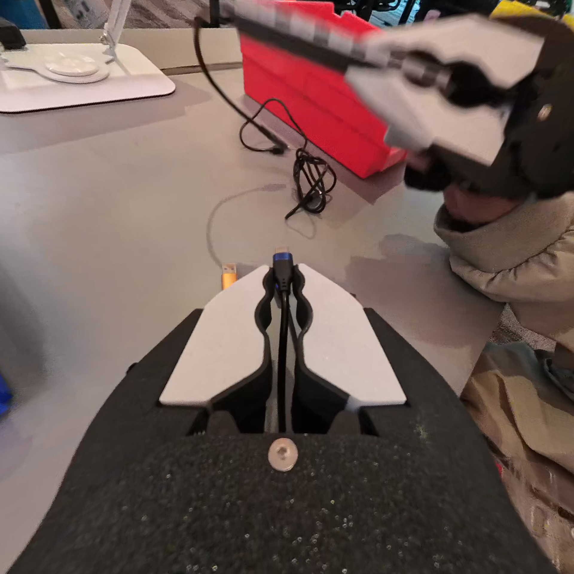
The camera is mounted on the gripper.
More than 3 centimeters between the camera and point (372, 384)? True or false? True.
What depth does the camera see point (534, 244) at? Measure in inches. 8 inches.
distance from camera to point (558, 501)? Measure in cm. 17 centimeters.
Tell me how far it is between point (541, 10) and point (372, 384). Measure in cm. 291 centimeters.
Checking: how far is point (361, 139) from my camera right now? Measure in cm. 31 centimeters.
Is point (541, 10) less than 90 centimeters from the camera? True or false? False.
